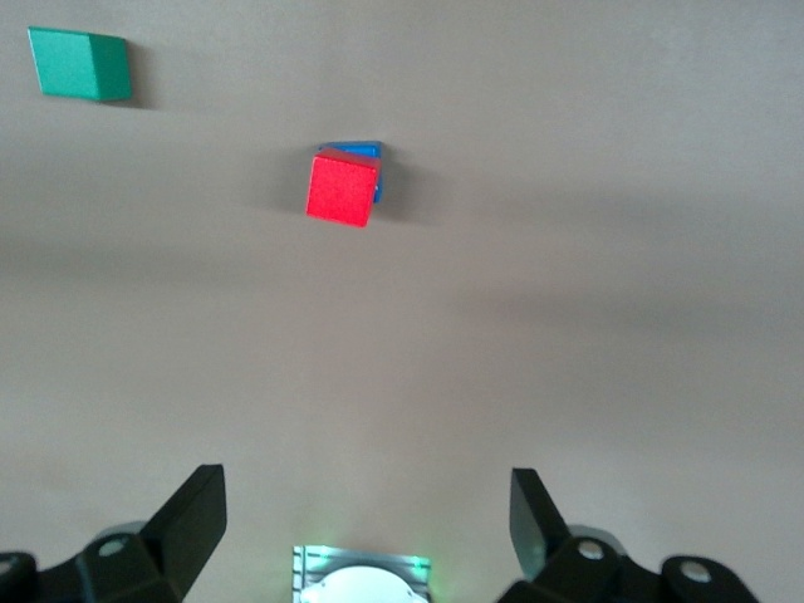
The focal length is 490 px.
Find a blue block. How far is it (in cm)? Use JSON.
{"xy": [361, 147], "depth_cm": 41.8}
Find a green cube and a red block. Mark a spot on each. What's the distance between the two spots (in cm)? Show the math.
Green cube: pixel (79, 63), depth ≈ 38.9 cm
Red block: pixel (344, 176), depth ≈ 37.5 cm
Difference across the image ≈ 23.7 cm
Depth difference = 38.9 - 37.5 = 1.4 cm
Total distance = √(difference across the image² + depth difference²) = √(23.7² + 1.4²) = 23.7 cm
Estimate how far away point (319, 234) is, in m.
0.494
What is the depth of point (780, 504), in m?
0.619
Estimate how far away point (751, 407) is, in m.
0.562
